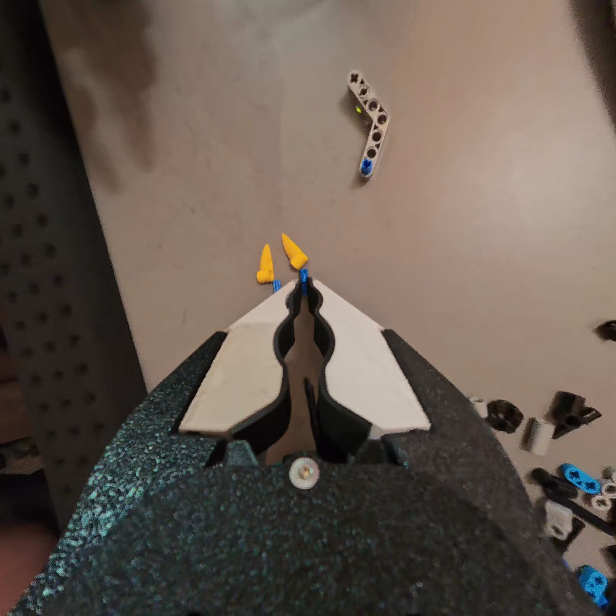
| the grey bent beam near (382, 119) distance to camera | 14 cm |
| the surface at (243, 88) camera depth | 16 cm |
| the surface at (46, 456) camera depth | 20 cm |
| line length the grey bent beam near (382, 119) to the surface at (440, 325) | 11 cm |
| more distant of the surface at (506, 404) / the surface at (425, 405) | the surface at (506, 404) |
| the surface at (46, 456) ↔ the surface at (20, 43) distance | 29 cm |
